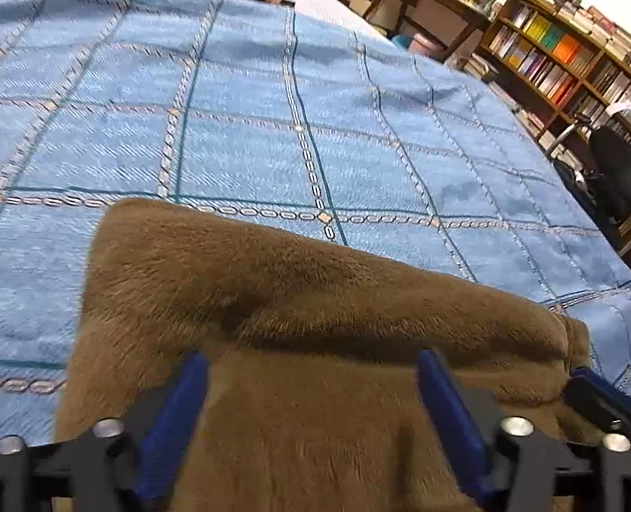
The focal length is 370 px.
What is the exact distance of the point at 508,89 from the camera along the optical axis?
2.088 metres

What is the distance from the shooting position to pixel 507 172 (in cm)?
52.8

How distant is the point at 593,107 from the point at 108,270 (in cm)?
234.7

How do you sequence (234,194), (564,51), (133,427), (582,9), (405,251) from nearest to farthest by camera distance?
(133,427)
(234,194)
(405,251)
(582,9)
(564,51)

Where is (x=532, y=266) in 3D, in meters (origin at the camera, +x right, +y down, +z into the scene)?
(0.257, 0.012, 0.385)

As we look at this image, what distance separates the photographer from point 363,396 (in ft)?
0.416

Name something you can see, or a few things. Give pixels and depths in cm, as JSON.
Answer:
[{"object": "brown fleece pants", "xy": [317, 317], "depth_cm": 13.6}, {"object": "blue checked bedspread", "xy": [257, 142], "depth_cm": 33.3}]

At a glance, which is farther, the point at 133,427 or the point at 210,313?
the point at 210,313

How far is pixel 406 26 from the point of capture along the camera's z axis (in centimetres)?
292.8

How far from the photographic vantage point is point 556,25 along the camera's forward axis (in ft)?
5.362

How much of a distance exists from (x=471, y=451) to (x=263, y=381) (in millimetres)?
71

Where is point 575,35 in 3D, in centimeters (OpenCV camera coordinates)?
(158.5, -134.2, 153.1)

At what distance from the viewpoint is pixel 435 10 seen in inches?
103.24

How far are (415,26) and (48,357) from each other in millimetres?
3574

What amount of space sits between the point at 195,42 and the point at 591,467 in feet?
1.705

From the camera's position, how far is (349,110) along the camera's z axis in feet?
1.472

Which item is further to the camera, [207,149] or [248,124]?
[248,124]

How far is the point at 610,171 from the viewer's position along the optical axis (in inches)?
48.95
